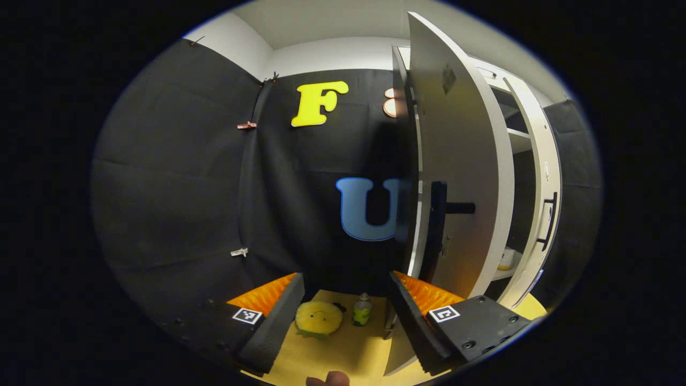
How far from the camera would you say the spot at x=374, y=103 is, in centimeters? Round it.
About 73 cm
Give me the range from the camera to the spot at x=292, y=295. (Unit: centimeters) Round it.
About 10 cm
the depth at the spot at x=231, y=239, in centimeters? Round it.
About 67 cm
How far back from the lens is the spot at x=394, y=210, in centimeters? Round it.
About 74 cm
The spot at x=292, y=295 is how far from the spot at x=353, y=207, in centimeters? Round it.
About 68 cm
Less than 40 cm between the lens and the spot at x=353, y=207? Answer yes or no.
No
